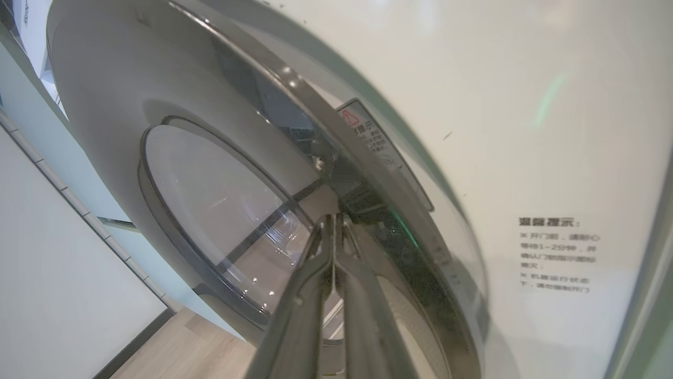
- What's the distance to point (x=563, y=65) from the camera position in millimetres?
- 65 millimetres
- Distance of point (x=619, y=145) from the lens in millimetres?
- 65 millimetres
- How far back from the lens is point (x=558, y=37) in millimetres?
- 65 millimetres
